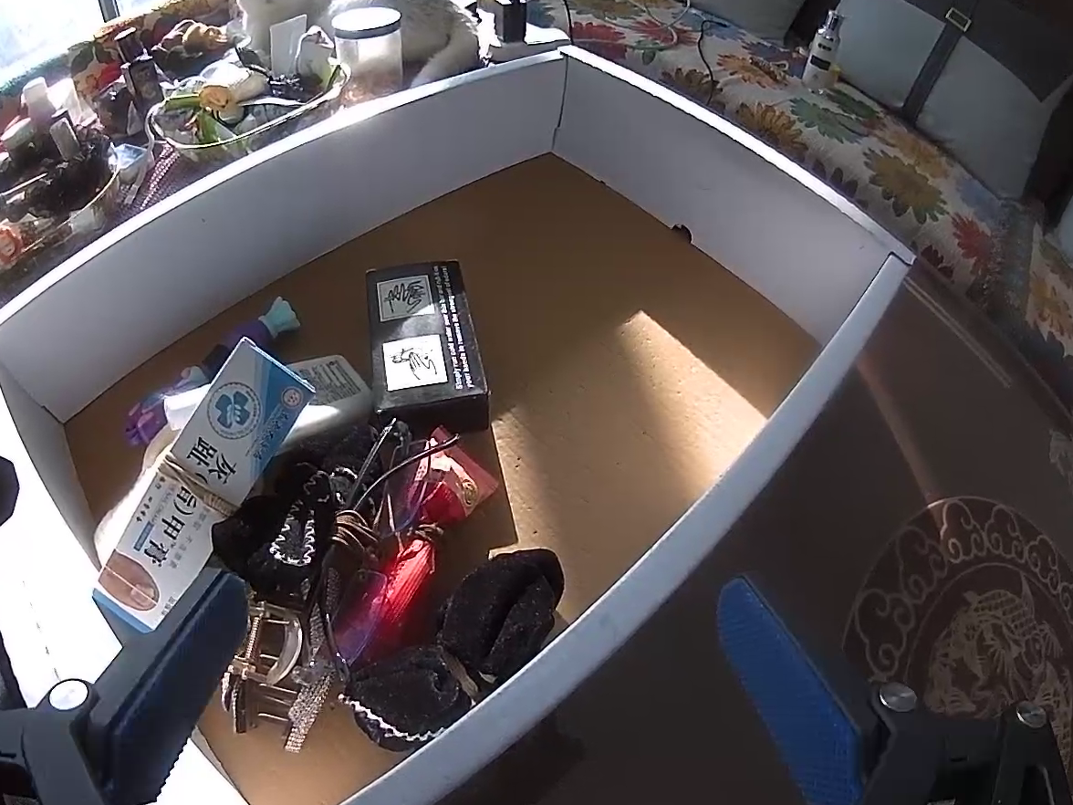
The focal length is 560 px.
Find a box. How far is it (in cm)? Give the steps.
Location: (431, 381)
Endpoints: (372, 353), (477, 344)
Span in pixels = sqrt((477 - 372)**2 + (353 - 344)**2) = 105 px
Actual span ~ 5.5 cm
Depth = focal length * actual span / span in pixels = 560 * 5.5 / 105 = 29.3 cm
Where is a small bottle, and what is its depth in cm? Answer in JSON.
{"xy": [826, 43], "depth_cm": 69.0}
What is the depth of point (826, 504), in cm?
28.3
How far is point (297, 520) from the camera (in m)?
0.220
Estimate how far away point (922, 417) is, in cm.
31.8
